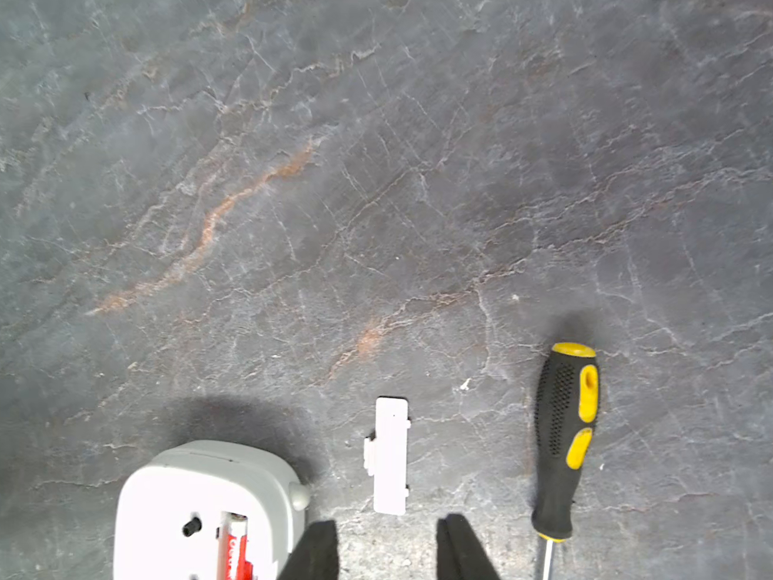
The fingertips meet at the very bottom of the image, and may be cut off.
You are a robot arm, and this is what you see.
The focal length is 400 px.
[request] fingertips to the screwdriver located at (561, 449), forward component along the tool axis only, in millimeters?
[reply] 71 millimeters.
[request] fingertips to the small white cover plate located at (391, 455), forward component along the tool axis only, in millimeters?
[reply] 97 millimeters.
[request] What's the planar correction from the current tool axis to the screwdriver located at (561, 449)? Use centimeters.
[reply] 7.6 centimeters to the right and 3.5 centimeters down.
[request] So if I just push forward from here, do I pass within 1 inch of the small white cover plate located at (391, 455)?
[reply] No.
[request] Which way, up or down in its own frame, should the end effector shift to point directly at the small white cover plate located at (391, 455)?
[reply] Down.
